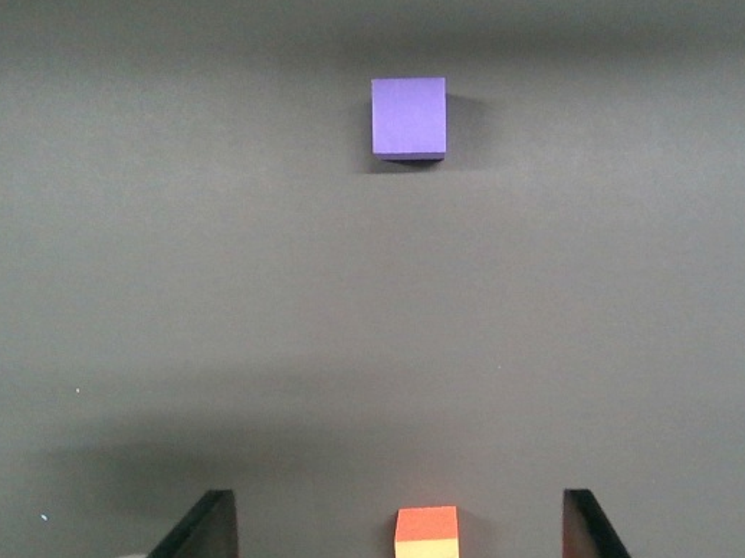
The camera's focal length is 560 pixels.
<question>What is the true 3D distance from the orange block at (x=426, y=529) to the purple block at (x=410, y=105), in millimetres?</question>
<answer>394</answer>
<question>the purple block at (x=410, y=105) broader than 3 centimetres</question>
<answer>Yes</answer>
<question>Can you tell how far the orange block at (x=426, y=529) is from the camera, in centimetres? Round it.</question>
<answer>54</answer>
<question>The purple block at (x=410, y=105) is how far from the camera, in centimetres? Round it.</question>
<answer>46</answer>
